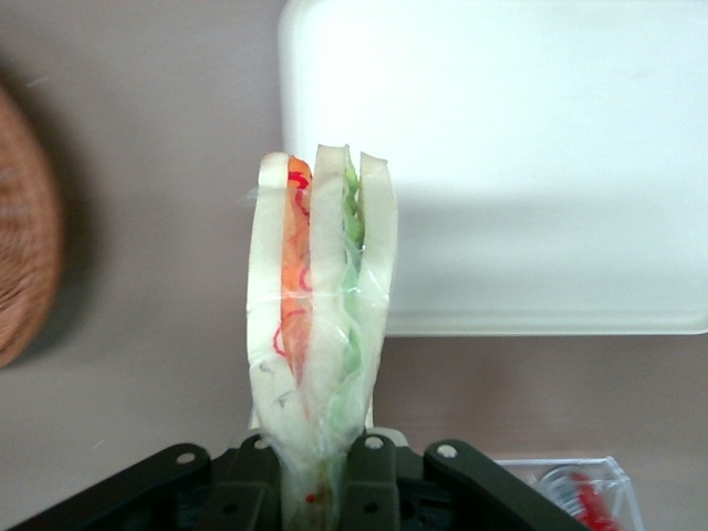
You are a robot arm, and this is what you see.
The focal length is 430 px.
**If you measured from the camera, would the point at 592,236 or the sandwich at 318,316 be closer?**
the sandwich at 318,316

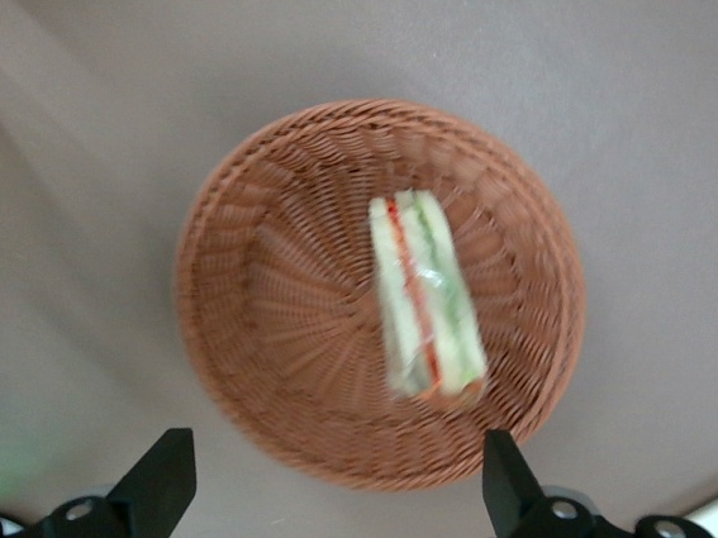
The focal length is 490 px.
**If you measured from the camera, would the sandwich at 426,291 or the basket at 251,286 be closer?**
the sandwich

